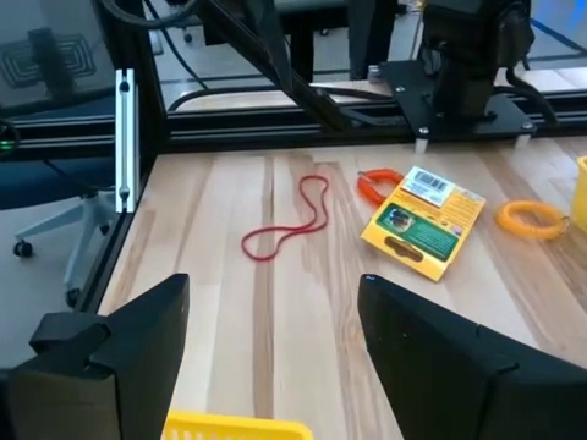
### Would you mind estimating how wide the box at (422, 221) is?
Edge to edge, the box at (422, 221) spans 7.1cm.

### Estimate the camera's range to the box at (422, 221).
Looking through the camera, the box at (422, 221) is about 33.9cm away.

